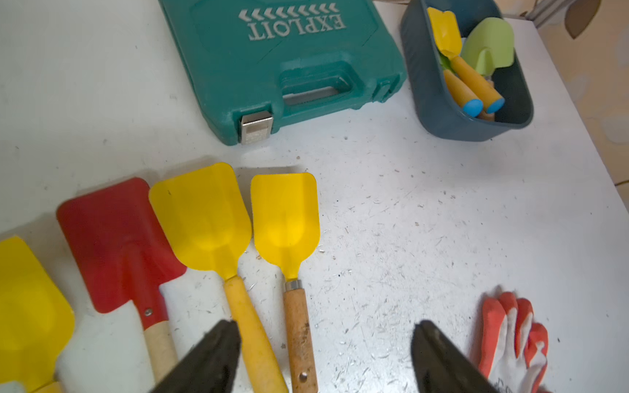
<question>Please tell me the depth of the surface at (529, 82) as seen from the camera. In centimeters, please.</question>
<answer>Its depth is about 46.8 centimeters.</answer>
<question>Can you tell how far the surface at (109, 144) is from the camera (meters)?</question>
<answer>0.241 meters.</answer>
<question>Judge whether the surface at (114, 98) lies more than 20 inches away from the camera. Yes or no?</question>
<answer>No.</answer>
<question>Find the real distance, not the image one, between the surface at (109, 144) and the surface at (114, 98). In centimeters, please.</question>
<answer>That's roughly 4.7 centimeters.</answer>
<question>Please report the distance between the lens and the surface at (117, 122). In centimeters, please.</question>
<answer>The depth is 24.8 centimeters.</answer>
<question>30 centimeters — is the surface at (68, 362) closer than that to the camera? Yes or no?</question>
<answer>Yes.</answer>
